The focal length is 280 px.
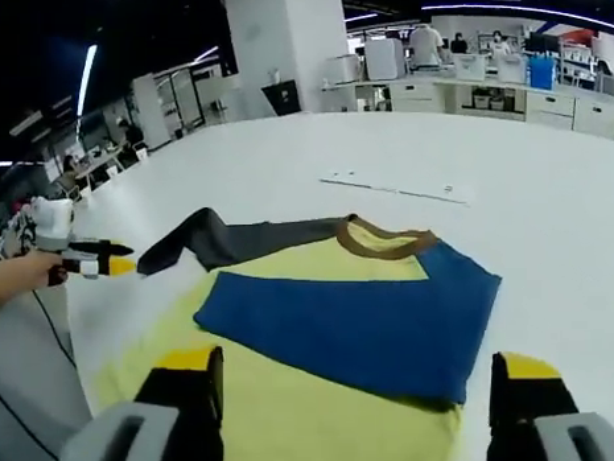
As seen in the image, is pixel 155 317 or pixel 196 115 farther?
pixel 196 115

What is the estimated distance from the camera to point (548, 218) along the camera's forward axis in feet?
0.966

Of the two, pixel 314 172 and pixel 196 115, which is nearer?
pixel 314 172

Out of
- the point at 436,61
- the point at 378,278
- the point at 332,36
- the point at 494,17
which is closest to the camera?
the point at 378,278

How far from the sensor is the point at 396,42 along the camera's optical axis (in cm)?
193.1

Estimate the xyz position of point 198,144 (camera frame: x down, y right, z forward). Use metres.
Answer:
(-0.448, -0.593, 1.366)

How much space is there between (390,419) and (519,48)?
6.851m

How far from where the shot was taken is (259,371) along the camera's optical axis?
239 mm

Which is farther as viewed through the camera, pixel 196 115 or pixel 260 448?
pixel 196 115

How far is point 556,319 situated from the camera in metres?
0.180

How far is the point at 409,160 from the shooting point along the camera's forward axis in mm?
563

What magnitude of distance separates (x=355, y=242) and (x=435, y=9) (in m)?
7.159

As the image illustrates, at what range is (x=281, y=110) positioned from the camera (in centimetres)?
259.5

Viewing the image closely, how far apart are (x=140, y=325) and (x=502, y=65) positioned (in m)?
2.516

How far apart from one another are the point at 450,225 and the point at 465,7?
7.037 m

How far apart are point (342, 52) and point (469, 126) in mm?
2763

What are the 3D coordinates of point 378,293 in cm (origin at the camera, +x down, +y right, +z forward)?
(6.7, 7.4, 28.0)

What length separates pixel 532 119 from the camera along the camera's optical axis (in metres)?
1.425

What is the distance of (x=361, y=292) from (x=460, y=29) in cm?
702.9

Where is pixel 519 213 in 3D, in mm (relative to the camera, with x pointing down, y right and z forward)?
(-24, 313, 325)

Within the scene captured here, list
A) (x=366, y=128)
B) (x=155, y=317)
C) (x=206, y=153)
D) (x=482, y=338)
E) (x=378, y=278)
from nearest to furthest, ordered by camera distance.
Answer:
(x=482, y=338) < (x=378, y=278) < (x=155, y=317) < (x=366, y=128) < (x=206, y=153)

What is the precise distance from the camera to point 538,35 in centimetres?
282.5

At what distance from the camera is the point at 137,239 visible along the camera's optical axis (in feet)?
1.852
